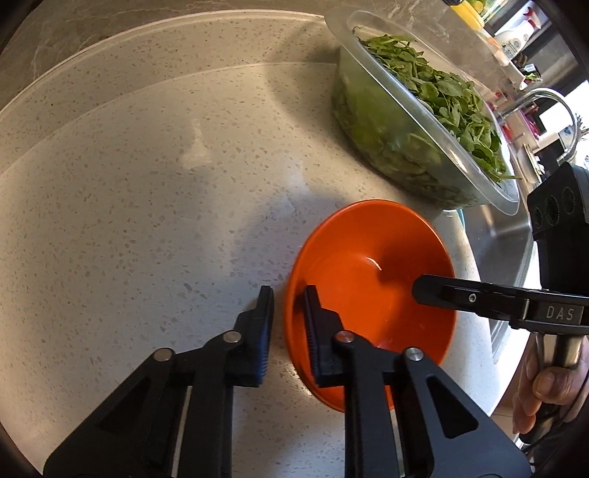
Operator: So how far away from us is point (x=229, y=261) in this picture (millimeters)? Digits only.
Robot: 153
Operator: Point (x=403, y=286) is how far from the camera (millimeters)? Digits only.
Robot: 151
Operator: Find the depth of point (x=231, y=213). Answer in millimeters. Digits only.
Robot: 161
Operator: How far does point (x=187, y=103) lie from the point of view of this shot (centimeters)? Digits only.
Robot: 17.1
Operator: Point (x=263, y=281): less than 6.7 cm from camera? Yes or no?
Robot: no
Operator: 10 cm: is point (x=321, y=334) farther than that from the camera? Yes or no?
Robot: no
